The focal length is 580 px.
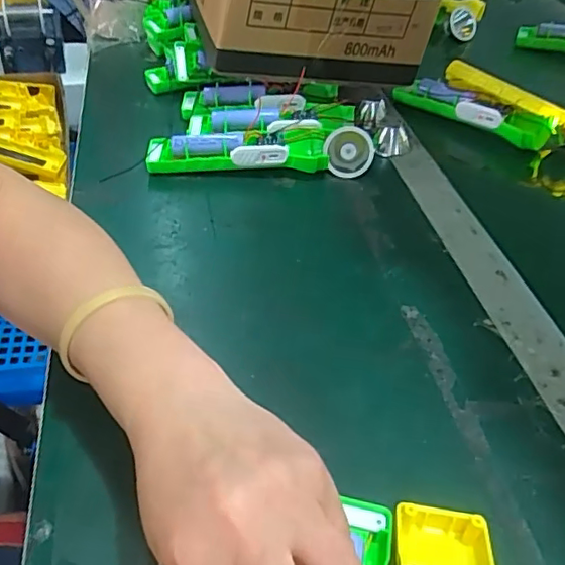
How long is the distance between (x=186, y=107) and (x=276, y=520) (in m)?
0.510

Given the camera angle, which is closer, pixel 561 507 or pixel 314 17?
pixel 561 507

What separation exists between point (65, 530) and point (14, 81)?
838 mm

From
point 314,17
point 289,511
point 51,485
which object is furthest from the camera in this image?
point 314,17

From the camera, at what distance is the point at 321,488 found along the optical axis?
0.696ft

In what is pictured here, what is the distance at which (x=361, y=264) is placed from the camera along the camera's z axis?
0.456m

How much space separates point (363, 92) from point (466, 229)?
0.659 ft

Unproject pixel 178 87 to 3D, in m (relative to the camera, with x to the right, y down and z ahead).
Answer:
(-0.121, -0.223, 0.645)

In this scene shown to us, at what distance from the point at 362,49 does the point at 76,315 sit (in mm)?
414

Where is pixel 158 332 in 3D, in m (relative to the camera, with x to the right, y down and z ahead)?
(-0.060, 0.024, 0.273)

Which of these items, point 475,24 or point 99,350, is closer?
point 99,350

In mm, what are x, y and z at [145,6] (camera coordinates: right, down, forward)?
(-180, -360, 732)

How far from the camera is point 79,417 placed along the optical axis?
0.332 meters

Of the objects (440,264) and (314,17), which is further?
(314,17)

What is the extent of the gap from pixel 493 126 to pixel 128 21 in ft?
1.592

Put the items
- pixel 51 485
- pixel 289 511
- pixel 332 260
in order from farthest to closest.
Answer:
pixel 332 260 → pixel 51 485 → pixel 289 511

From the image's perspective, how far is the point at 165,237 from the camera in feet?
1.532

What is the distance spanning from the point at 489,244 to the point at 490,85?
22.1cm

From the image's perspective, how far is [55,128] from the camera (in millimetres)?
893

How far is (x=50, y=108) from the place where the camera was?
89.9 centimetres

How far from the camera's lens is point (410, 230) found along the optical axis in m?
0.492

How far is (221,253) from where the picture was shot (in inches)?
18.21

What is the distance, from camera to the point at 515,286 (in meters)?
0.449
